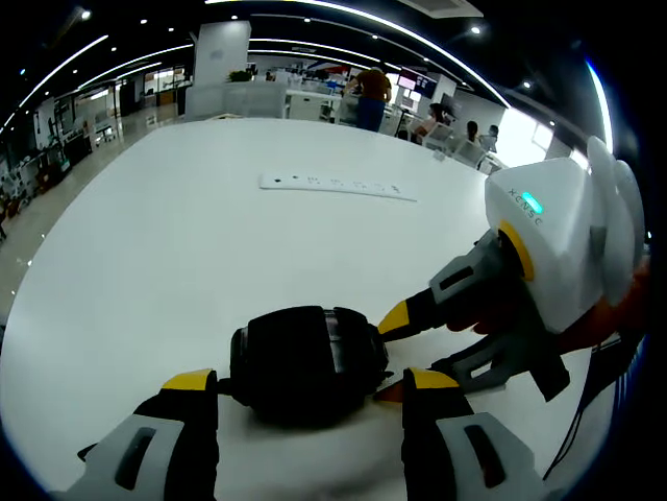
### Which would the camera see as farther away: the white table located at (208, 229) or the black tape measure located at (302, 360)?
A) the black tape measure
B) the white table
B

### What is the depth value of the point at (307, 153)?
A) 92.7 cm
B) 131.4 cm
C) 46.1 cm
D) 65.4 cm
C

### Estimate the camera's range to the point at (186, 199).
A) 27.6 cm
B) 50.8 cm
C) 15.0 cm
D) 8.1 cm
A

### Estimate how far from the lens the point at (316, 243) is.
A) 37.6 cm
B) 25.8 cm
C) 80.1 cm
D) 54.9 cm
B

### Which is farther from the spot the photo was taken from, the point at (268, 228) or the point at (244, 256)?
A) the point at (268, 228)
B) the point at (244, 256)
A

